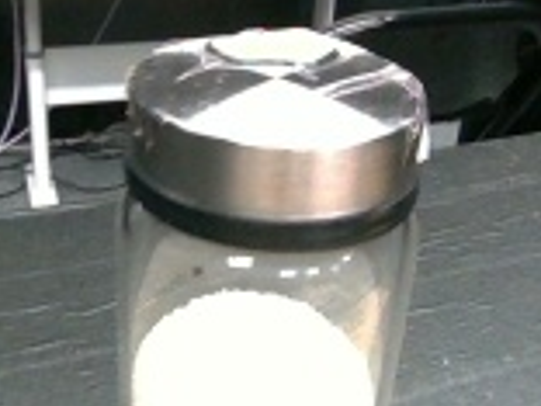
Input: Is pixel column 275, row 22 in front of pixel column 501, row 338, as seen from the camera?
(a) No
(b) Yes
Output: (a) No
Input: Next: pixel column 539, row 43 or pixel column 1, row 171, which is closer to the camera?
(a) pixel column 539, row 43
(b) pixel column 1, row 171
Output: (a) pixel column 539, row 43
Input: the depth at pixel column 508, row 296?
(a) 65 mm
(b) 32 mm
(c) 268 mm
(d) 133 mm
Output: (c) 268 mm
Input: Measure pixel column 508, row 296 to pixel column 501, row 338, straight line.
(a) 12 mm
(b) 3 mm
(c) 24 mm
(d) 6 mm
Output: (c) 24 mm
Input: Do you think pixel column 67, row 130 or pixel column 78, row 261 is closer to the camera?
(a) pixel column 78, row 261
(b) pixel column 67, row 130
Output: (a) pixel column 78, row 261
